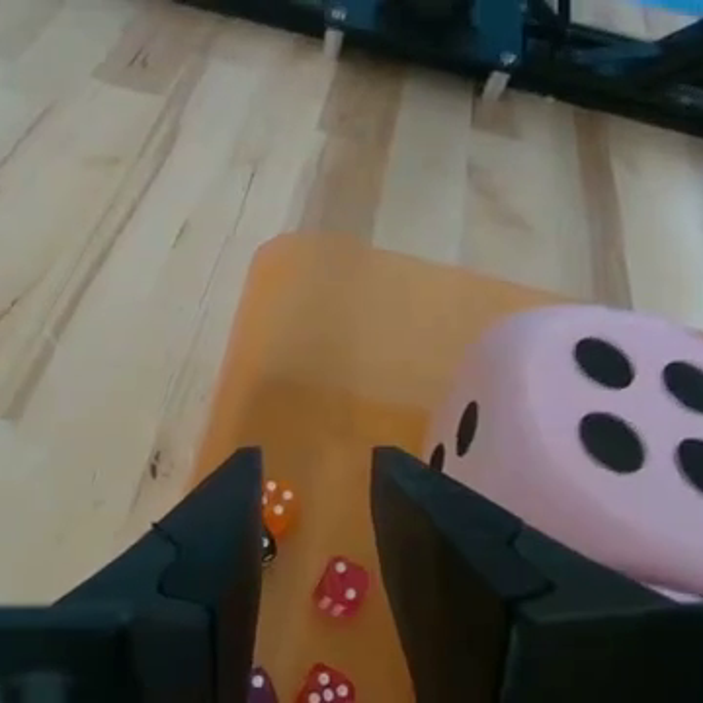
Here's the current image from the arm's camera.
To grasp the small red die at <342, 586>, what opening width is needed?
1.5 cm
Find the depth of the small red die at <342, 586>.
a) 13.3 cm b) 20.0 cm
b
